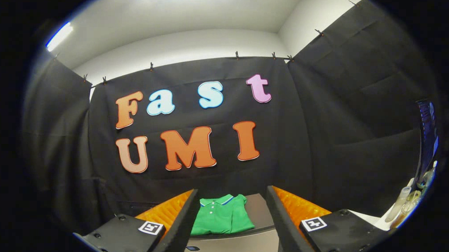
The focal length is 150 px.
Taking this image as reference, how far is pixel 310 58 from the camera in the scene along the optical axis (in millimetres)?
1187

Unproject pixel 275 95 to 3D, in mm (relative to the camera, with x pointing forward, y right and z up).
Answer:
(1343, 495, 355)

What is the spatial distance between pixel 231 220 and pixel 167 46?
2.926 m

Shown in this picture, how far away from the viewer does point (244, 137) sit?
117.3 centimetres

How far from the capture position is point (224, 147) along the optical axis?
112.2 cm

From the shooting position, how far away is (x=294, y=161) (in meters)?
1.161

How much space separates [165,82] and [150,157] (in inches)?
31.75

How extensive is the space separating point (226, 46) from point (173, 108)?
196.3 cm

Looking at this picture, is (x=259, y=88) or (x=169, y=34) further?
(x=169, y=34)

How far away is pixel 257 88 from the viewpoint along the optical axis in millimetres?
1339

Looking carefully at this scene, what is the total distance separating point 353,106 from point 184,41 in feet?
9.217

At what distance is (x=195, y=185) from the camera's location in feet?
3.306

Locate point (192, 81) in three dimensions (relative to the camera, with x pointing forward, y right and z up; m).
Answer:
(1.304, -0.308, 0.484)

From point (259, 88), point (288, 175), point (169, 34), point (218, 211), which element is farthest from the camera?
point (169, 34)

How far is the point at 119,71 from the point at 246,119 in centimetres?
239.4

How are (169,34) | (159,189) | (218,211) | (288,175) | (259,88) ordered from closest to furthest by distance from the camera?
(218,211) < (159,189) < (288,175) < (259,88) < (169,34)

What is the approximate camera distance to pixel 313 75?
1183mm

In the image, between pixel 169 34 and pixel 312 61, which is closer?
pixel 312 61

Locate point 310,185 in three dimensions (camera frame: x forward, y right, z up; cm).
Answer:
(109.6, 81.6, -64.4)

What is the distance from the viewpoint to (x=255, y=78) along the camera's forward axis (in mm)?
1375

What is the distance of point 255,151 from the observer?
1.150 metres

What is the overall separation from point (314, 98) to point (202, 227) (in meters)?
1.395

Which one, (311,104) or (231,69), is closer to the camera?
(311,104)
